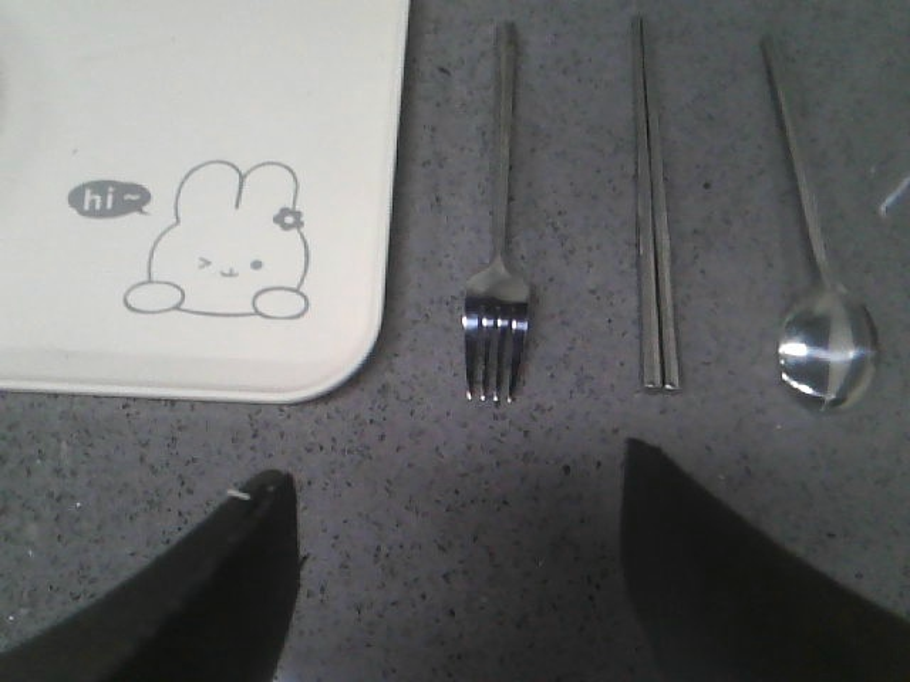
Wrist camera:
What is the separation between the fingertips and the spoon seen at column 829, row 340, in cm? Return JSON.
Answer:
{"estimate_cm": 20.3}
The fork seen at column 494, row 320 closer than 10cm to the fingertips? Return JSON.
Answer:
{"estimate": false}
